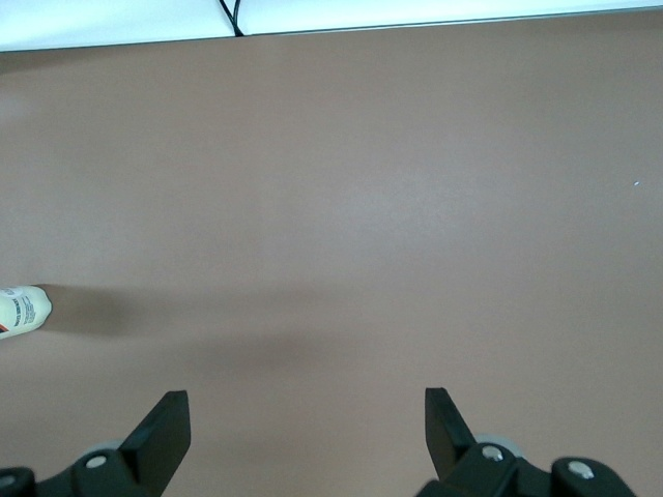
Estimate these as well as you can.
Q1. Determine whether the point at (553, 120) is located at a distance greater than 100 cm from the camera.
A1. No.

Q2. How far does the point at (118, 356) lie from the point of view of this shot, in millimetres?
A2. 633 mm.

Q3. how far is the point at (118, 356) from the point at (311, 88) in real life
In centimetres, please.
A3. 52.0 cm.

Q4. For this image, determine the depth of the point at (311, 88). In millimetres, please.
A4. 617 mm.

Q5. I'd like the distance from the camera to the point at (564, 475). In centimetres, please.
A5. 9.4 cm.

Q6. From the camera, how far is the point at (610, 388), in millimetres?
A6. 618 mm.

